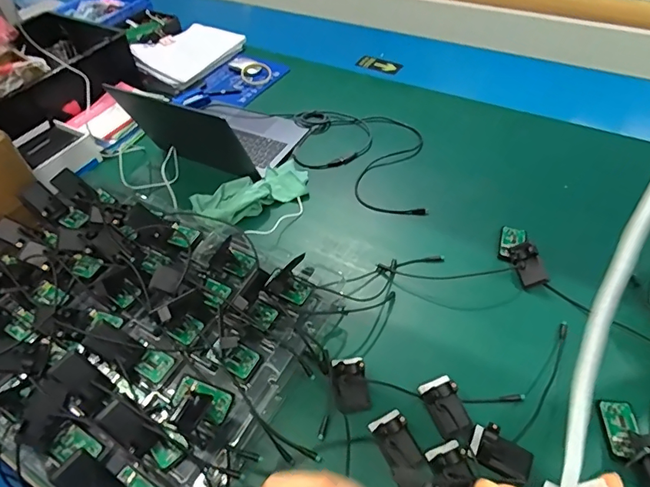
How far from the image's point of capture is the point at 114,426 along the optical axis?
0.569 m

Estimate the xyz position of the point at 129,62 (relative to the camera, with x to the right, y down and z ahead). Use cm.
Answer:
(-54.9, -51.1, 126.3)

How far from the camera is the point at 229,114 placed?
1.190m

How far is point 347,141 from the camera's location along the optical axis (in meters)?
1.106

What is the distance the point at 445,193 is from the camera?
98.6 cm

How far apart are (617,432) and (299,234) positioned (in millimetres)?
605

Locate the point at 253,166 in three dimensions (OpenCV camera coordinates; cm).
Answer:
(-15.9, -17.2, 99.8)

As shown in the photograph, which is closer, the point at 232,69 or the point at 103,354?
the point at 103,354

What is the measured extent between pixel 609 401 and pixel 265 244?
2.026 ft

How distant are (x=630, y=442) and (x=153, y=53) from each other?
58.66 inches

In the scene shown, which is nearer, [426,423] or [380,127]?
[426,423]

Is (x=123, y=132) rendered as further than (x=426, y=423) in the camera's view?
Yes

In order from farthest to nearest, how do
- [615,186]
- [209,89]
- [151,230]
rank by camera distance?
1. [209,89]
2. [615,186]
3. [151,230]

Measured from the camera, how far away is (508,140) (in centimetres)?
104.4

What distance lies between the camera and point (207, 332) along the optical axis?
696 millimetres

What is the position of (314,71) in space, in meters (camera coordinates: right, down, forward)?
(-0.032, -0.534, 1.392)

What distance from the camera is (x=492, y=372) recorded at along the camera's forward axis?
2.273 feet

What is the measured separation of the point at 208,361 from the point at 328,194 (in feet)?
1.522

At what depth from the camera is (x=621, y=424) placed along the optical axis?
0.622m

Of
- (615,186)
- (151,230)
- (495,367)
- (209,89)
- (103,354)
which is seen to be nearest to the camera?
(103,354)

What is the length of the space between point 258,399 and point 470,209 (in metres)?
0.590

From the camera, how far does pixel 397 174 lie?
102.7cm

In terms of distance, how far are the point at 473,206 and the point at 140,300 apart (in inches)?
26.67
